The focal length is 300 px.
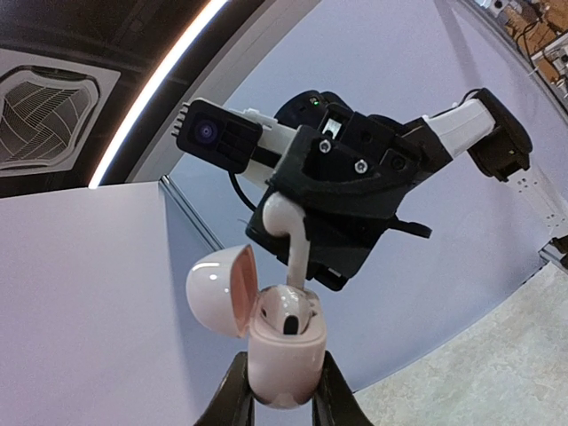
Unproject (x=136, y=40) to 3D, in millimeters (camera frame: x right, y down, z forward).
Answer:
(-1017, -1177, 1730)

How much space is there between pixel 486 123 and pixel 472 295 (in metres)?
0.552

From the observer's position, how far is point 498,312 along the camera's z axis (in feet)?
1.934

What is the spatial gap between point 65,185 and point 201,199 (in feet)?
6.437

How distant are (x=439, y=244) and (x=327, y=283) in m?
0.656

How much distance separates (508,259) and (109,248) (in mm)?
1021

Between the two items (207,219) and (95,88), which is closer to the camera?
(207,219)

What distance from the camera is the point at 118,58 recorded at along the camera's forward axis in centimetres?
169.5

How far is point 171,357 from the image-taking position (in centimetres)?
56.9

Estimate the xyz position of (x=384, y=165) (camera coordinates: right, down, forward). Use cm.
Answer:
(5.4, -2.2, 15.1)

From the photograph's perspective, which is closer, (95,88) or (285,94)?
(285,94)

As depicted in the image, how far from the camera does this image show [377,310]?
802 mm

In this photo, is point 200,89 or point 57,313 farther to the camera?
point 200,89

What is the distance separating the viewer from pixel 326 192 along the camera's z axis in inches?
4.19

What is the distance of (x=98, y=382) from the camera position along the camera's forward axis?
0.410 meters

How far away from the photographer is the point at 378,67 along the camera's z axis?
0.701 metres

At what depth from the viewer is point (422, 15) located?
0.629m

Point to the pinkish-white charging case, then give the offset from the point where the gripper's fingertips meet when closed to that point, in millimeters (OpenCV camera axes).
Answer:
(286, 359), offset (1, -16, -26)
